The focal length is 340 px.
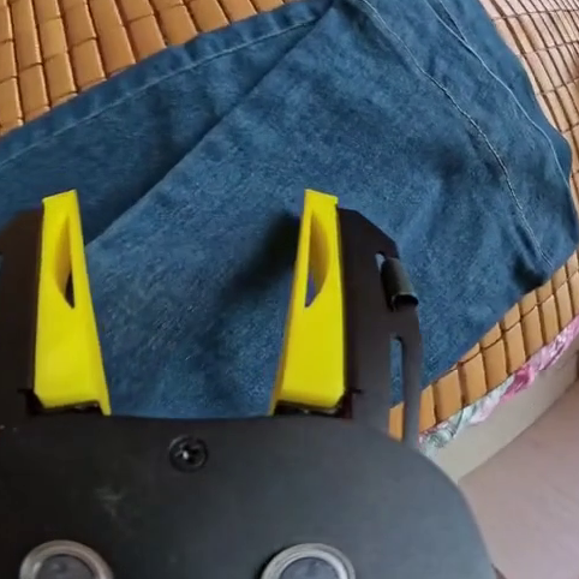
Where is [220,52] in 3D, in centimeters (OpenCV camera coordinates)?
(-3.8, -15.2, 17.9)

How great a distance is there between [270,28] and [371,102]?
87mm

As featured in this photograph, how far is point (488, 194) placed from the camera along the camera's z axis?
8.94 inches

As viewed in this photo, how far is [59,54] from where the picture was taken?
0.526 ft

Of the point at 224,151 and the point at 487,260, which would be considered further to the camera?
the point at 487,260

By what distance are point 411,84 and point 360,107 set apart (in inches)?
1.91

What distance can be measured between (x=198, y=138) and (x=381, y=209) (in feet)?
0.404

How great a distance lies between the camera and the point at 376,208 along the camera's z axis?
21.0 centimetres

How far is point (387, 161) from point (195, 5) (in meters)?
0.178

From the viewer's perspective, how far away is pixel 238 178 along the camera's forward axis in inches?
7.32

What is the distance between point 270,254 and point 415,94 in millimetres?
154

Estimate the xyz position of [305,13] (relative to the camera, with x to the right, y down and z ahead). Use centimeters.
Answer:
(2.5, -18.9, 18.8)

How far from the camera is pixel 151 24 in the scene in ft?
0.561

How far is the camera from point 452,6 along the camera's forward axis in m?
0.208

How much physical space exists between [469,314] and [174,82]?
257mm

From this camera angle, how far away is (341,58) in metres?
0.197

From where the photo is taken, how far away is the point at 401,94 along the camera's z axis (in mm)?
208

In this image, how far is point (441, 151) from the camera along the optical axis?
21.6 cm

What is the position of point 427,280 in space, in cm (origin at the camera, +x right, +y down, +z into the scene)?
(9.2, -0.2, 22.4)

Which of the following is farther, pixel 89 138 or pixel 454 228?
pixel 454 228

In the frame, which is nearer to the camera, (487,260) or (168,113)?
(168,113)
